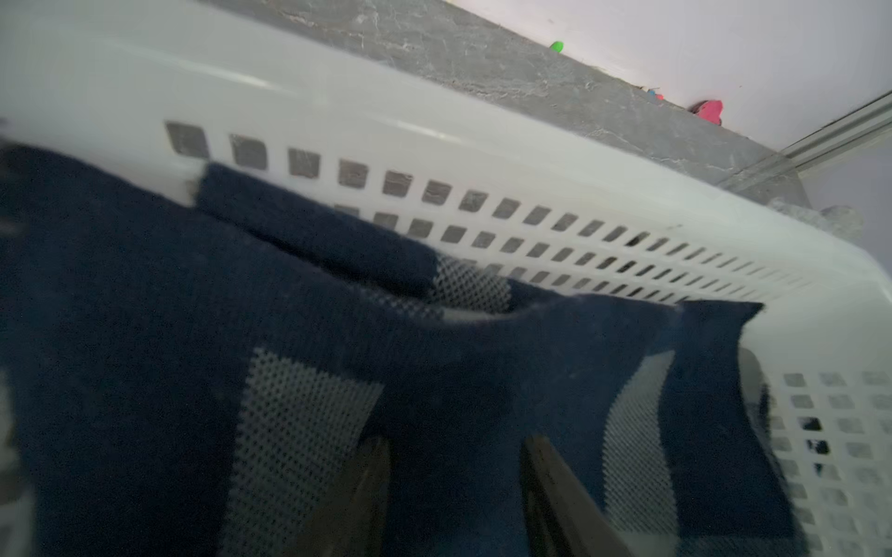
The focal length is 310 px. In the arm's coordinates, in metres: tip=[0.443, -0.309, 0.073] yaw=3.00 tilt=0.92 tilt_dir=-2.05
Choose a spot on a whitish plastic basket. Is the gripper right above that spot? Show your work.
Whitish plastic basket: pixel (150, 87)
Going straight down, the gripper lands at: (400, 437)
Gap right in the picture ≈ -0.075 m
Gap up in the picture ≈ 0.061 m
Picture right, in the arm's axes = (cos(yaw), sin(yaw)) = (cos(3.00), sin(3.00)) = (-0.990, 0.141)
Picture up, in the arm's axes = (-sin(yaw), cos(yaw)) = (-0.141, -0.990)
Move = gap right × picture right + gap up × picture up = -0.075 × (-0.990, 0.141) + 0.061 × (-0.141, -0.990) = (0.066, -0.071) m
Target = tip + move = (0.443, -0.309) + (0.066, -0.071) = (0.509, -0.380) m
Distance to move = √(0.066² + (-0.071)²) = 0.097 m
Lined up (within 0.02 m)? 0.097 ≥ 0.02, so no
